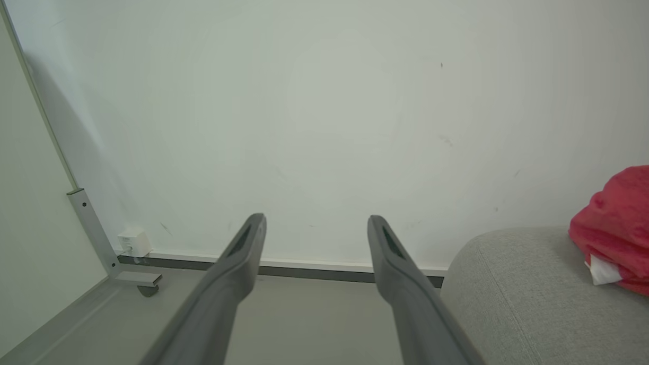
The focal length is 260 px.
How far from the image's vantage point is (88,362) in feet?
1.99

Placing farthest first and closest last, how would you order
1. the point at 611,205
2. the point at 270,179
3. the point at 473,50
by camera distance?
the point at 270,179
the point at 473,50
the point at 611,205

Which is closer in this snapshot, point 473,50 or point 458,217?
point 473,50

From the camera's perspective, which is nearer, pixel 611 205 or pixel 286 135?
pixel 611 205

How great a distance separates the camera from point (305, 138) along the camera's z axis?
2.230 ft

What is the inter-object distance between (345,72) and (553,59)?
409 mm

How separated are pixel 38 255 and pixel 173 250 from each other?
0.37 m

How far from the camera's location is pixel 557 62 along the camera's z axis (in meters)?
0.51

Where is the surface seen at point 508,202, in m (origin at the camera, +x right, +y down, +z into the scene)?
(0.447, 0.049, 0.627)

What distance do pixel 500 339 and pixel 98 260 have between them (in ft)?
3.47

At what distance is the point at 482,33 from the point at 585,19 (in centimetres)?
17.8

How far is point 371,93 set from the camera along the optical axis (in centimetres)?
61.0

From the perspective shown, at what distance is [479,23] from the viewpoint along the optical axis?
52.3 centimetres

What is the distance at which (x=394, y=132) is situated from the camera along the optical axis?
629 mm

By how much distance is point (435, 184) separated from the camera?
2.133 feet

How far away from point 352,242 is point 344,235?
3.2 cm

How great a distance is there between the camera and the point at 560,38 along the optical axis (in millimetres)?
499

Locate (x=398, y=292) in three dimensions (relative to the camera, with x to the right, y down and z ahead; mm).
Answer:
(23, 34, 78)

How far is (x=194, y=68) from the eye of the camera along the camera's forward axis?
67.6 cm

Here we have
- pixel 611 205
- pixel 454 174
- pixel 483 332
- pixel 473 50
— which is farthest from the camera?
pixel 454 174

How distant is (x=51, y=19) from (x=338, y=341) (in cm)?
117.6

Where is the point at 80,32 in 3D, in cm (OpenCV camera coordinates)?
(-66.6, -41.2, 70.1)

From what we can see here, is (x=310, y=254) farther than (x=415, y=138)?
Yes
